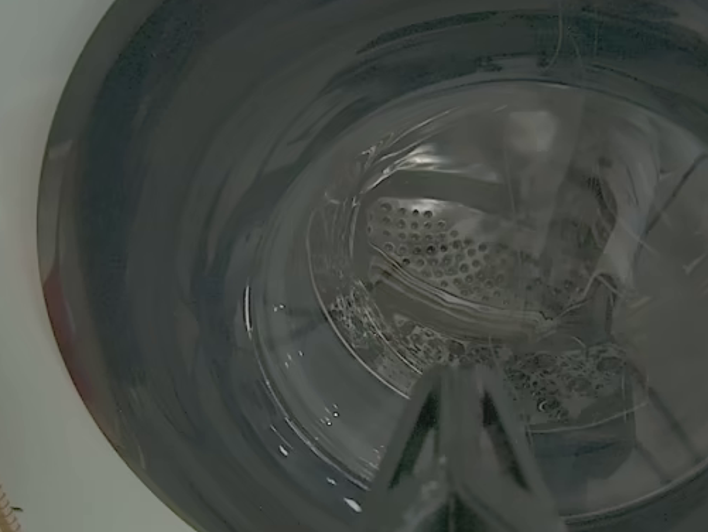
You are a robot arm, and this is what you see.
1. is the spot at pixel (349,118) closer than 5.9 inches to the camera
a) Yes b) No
b)
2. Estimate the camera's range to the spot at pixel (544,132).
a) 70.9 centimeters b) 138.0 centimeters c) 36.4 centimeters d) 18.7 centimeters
c)
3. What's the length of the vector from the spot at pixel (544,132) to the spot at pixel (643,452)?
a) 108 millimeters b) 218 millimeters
b)
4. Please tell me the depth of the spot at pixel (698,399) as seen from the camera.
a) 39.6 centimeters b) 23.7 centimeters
a)
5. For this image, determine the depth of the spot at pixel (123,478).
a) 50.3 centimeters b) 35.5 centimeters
a)
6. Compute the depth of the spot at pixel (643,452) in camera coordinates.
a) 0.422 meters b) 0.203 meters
a)
